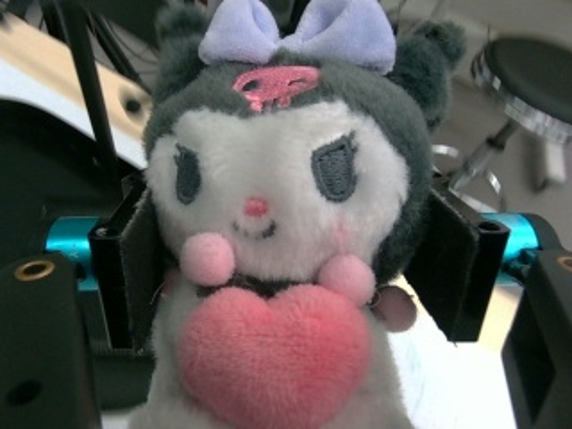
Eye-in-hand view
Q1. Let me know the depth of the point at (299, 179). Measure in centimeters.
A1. Depth: 7.5cm.

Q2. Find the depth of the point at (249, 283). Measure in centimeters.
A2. 8.1cm.

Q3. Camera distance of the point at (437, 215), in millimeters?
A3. The camera is 93mm from the point at (437, 215).

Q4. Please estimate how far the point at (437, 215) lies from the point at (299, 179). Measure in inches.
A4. The distance is about 1.5in.

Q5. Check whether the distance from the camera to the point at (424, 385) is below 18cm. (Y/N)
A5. N

